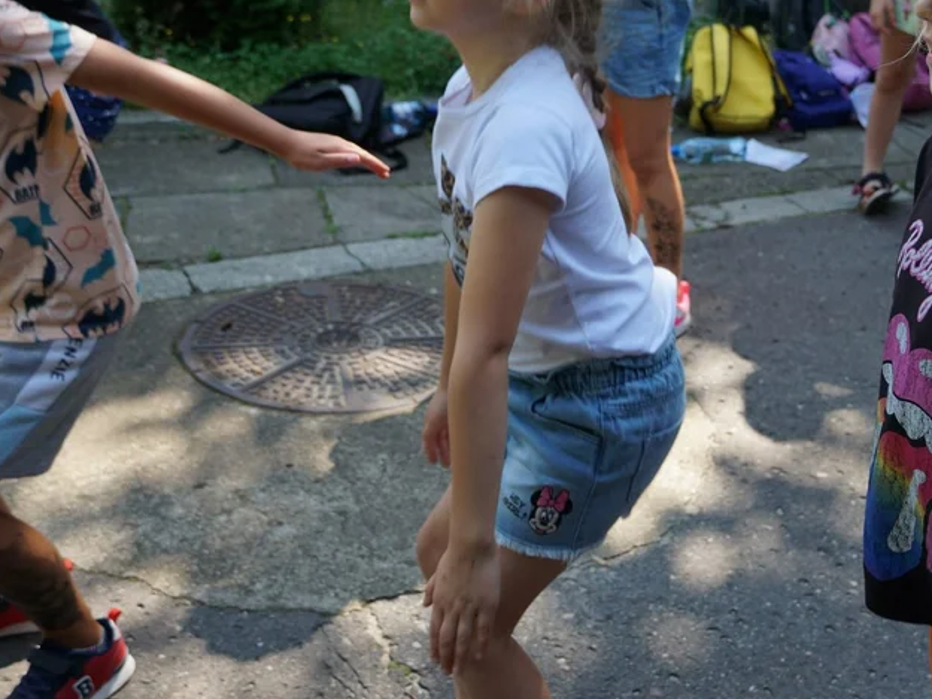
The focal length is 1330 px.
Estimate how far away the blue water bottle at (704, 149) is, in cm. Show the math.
Edge pixels: (671, 150), (746, 150)
Physical size ≈ 34.1 cm
Apparent size = 746 − 671 = 75 px
Distance from the camera = focal length × physical size ÷ apparent size = 1330 × 34.1 ÷ 75 = 604.7 cm
